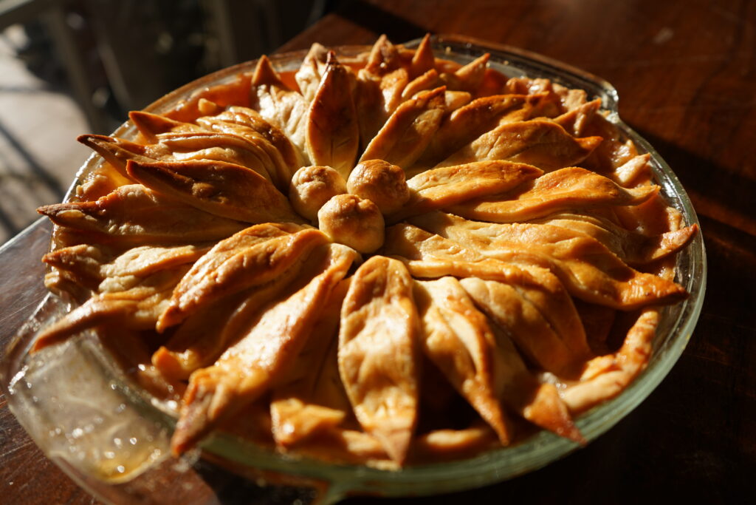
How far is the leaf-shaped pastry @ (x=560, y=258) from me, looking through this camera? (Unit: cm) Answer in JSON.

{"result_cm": 35.4}

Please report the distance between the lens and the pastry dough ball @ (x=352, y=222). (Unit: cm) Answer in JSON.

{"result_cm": 35.6}

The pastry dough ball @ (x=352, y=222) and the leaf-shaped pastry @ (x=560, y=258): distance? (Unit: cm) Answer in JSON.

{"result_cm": 7.7}

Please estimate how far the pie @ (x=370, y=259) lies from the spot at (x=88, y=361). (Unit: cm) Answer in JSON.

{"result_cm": 10.5}

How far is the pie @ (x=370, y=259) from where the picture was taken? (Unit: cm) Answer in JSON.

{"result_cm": 35.1}

